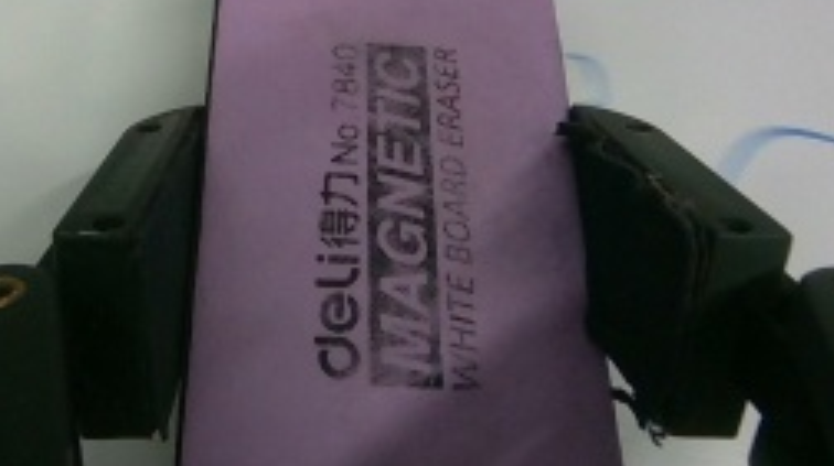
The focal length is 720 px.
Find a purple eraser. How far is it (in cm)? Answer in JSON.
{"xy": [398, 385], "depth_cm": 7.7}
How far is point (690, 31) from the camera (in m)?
0.14
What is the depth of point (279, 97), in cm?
8.9
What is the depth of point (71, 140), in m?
0.13
